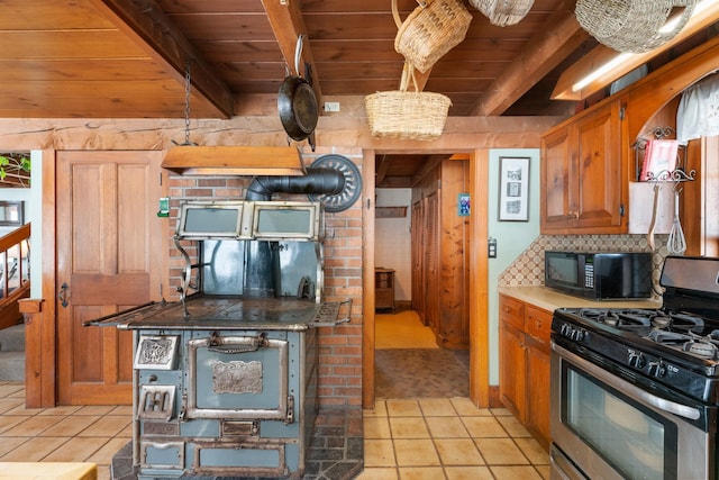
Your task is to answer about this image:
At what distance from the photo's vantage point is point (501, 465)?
217 cm

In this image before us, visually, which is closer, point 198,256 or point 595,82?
point 595,82

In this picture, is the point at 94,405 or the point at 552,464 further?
the point at 94,405

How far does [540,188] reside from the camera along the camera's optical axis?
113 inches

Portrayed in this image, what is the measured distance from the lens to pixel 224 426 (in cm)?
193

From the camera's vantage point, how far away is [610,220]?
206 cm

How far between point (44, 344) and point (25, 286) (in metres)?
1.76

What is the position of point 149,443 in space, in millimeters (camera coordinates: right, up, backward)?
(-1049, -1018, -1943)

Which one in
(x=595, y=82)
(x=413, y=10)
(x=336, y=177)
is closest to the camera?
(x=413, y=10)

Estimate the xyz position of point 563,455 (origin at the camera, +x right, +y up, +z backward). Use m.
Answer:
(0.92, -0.98, -1.76)

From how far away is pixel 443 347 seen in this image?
4363 mm

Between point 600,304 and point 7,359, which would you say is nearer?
point 600,304

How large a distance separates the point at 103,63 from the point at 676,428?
290cm

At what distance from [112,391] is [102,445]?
606 mm

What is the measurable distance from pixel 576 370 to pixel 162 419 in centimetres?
195

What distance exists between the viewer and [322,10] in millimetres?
1770

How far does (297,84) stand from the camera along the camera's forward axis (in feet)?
5.87

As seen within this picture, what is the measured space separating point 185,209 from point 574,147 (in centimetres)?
239

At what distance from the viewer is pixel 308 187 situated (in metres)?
2.58

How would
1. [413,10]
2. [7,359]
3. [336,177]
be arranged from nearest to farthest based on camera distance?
[413,10]
[336,177]
[7,359]

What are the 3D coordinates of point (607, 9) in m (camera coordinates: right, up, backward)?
(0.80, 0.74, -1.25)

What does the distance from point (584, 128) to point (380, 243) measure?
4937mm

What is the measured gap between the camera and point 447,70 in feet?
7.99
